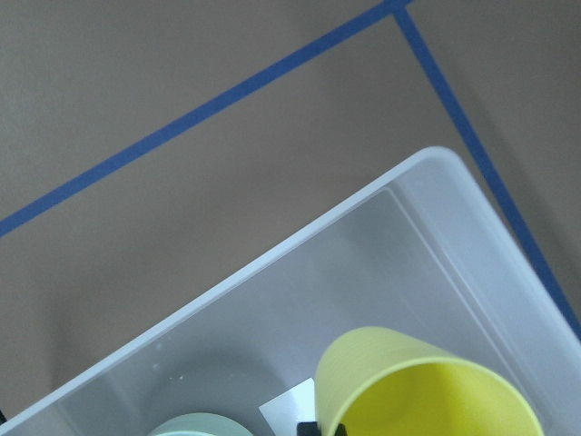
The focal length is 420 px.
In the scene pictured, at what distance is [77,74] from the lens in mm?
296

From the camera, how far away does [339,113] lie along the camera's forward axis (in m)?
0.296

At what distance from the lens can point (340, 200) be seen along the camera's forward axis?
11.88 inches

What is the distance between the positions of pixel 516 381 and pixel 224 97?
0.962 ft

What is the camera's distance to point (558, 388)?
29.9cm

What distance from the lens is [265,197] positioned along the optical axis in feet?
0.986

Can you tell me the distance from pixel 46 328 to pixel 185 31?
236mm

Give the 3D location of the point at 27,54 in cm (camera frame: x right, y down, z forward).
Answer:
(-18.5, -11.7, 29.5)

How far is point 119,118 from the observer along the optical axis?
0.298 m

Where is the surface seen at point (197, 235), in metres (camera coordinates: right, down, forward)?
(-0.067, 0.011, 0.303)

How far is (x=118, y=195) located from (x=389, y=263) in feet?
0.655

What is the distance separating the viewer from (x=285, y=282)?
303 millimetres

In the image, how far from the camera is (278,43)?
29.3 centimetres

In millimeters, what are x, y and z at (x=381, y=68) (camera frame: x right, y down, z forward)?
(63, -105, 293)

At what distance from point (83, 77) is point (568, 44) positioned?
1.110ft

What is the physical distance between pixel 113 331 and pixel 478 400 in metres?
0.244

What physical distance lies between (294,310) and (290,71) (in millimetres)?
169

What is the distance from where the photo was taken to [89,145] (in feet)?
0.983
